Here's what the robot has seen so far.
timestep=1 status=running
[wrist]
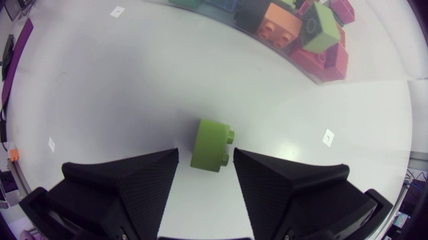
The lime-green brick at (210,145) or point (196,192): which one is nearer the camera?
lime-green brick at (210,145)
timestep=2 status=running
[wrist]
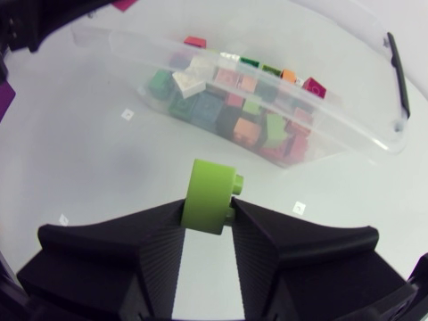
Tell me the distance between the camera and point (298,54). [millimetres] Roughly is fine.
237
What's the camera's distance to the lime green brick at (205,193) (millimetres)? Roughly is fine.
82
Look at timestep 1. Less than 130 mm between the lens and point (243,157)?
Yep.
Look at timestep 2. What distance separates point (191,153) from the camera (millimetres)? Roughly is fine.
269
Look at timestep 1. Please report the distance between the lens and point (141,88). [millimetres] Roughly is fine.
125
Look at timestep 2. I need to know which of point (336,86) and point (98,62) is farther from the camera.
point (98,62)
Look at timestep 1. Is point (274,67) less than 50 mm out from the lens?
Nope.
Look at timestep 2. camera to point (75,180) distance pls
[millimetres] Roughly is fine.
257
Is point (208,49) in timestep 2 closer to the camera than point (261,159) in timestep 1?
Nope.
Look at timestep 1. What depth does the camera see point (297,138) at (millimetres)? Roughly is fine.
124
